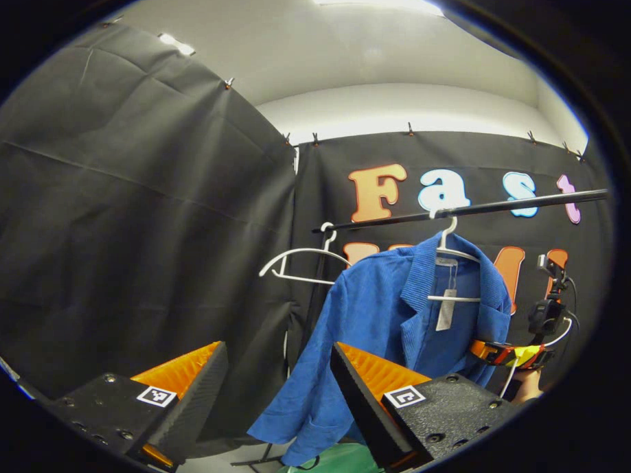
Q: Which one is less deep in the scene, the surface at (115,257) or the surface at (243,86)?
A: the surface at (115,257)
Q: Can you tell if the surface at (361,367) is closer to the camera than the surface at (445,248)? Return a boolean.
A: true
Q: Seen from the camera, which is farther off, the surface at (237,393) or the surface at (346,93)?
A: the surface at (346,93)
